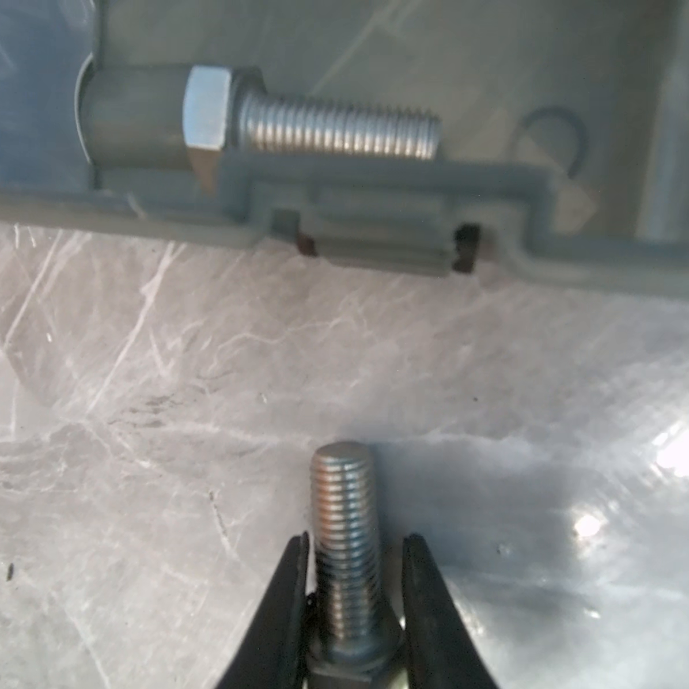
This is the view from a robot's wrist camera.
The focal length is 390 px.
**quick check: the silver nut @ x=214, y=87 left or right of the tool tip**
left

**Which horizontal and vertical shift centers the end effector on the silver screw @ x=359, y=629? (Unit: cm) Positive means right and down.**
0.2, 0.5

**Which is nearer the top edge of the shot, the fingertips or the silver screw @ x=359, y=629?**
the fingertips

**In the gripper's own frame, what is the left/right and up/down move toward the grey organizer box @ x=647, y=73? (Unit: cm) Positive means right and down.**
5.7, -9.6

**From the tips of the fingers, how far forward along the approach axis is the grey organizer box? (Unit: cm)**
2.5

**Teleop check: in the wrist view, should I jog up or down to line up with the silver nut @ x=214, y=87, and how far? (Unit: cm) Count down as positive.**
-9.3

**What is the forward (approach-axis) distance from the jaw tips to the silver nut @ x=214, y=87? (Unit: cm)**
2.1

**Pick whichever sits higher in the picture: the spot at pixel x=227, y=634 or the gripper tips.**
the gripper tips

